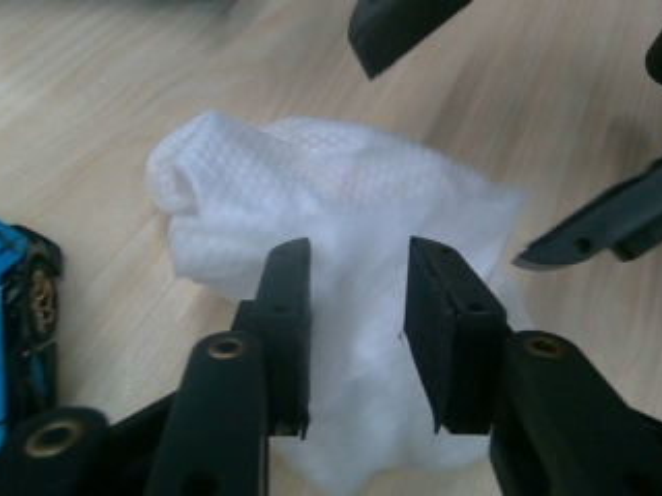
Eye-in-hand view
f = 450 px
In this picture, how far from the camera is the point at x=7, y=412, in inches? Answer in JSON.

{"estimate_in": 3.8}

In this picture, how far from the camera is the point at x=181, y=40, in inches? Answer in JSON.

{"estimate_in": 7.0}

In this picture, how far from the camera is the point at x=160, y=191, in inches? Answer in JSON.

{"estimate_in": 5.3}

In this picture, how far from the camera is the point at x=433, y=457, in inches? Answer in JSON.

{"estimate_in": 5.0}

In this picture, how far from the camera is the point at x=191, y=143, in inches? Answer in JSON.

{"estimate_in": 4.7}

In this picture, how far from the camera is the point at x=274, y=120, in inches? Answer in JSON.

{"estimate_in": 6.7}

